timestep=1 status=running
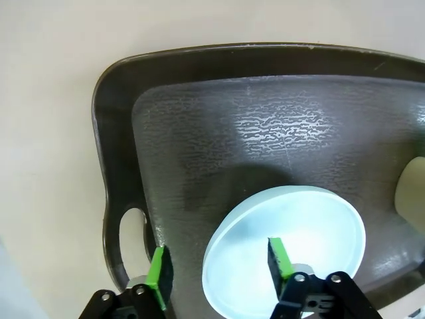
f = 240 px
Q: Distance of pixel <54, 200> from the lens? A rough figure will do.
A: approx. 17 centimeters
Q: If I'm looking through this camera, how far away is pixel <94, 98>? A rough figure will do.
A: approx. 15 centimeters
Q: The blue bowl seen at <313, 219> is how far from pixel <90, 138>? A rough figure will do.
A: approx. 17 centimeters
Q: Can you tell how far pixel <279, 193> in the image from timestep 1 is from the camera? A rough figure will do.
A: approx. 15 centimeters
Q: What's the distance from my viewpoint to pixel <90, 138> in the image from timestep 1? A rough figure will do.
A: approx. 16 centimeters
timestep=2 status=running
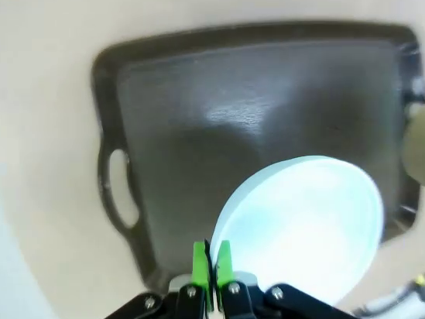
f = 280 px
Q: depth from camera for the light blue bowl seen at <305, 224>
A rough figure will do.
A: approx. 16 centimeters
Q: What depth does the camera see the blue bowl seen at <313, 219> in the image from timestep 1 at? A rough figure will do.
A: approx. 17 centimeters
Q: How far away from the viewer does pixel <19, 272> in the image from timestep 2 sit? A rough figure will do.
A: approx. 30 centimeters
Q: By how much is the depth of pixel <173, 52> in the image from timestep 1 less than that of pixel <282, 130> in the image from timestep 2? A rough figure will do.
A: 16 centimeters
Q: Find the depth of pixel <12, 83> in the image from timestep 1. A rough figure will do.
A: approx. 14 centimeters
